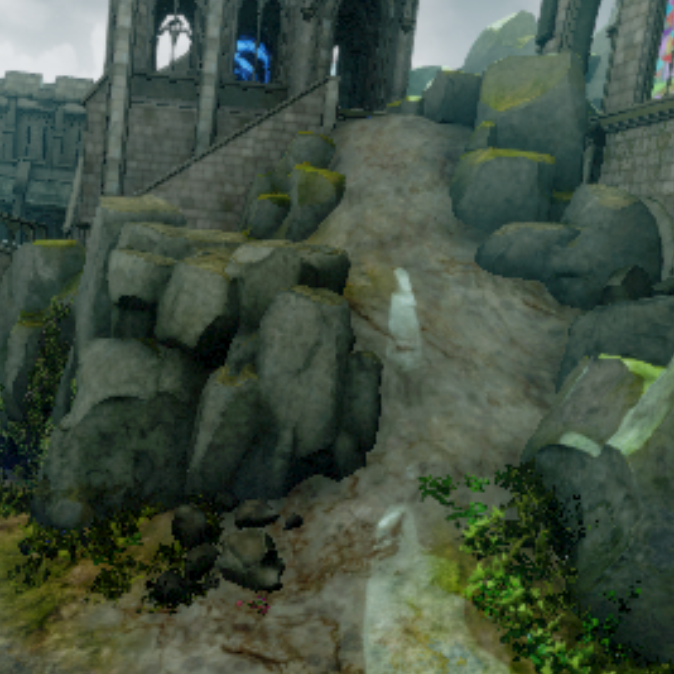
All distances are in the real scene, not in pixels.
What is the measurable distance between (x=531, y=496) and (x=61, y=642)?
9111 mm

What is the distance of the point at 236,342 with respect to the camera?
57.8ft

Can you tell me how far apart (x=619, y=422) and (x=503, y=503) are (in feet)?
8.38

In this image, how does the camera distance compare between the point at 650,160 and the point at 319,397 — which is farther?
the point at 650,160

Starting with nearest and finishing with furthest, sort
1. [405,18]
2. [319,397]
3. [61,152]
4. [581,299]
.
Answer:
[319,397]
[581,299]
[405,18]
[61,152]

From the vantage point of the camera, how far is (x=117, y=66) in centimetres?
2932

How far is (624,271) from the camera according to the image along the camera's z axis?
22047 mm

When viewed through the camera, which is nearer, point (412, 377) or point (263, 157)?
point (412, 377)

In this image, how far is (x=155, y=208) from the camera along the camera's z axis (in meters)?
22.3

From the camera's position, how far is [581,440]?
1577 centimetres

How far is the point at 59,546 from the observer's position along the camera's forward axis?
627 inches

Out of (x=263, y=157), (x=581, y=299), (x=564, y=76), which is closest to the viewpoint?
(x=581, y=299)

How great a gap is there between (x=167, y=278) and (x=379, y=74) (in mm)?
17252

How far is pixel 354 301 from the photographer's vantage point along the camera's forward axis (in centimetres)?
1986

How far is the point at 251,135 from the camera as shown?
2885cm

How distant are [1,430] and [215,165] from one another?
39.1 ft

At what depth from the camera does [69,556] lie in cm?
1560

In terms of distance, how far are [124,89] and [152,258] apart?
540 inches

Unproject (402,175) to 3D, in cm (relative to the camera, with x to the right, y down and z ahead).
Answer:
(176, -492, 2568)

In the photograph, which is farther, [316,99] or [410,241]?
[316,99]

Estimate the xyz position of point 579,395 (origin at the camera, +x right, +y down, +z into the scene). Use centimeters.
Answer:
(444, 114, 1652)

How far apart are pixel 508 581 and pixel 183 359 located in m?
8.58

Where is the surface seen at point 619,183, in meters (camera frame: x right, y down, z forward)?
(7.85, -4.41, 25.41)
